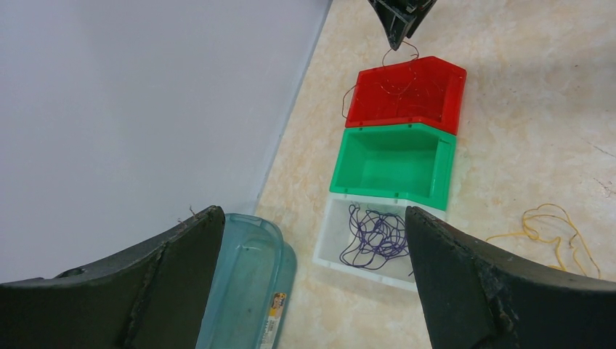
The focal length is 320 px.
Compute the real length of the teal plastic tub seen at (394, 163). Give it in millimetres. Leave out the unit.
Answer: 183
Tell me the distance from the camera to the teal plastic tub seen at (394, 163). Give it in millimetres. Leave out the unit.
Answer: 566
